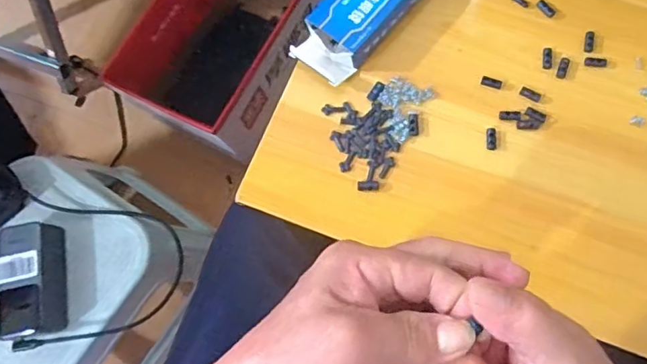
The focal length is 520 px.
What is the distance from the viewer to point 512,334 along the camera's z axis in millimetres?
214

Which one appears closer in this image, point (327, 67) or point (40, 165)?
point (327, 67)

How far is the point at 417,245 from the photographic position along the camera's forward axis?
27.1 cm

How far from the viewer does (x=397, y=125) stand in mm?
445

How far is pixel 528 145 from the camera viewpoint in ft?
1.389

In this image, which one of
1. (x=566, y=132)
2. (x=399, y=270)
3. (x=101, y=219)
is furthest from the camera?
(x=101, y=219)

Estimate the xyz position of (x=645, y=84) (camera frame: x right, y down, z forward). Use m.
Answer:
(0.280, -0.084, 0.417)

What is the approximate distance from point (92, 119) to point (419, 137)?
83.1 cm

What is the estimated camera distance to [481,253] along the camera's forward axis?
26.5 centimetres

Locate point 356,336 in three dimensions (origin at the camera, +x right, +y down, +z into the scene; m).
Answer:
(0.015, 0.064, 0.220)

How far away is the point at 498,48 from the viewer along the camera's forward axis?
1.470 ft

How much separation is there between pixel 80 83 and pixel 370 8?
2.719 ft

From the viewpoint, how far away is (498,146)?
1.405 ft

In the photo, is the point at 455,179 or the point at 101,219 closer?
the point at 455,179

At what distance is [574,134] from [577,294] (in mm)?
131

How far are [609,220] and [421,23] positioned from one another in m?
0.240

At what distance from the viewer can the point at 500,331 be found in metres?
0.215

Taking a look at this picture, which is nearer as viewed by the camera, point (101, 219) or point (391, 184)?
point (391, 184)

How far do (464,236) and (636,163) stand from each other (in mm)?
158

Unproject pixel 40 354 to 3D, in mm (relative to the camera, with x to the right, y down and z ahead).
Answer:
(-338, 207, 705)

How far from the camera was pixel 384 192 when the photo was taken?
1.439ft

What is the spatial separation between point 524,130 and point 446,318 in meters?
0.245

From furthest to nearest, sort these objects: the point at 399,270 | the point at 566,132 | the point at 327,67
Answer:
the point at 327,67, the point at 566,132, the point at 399,270
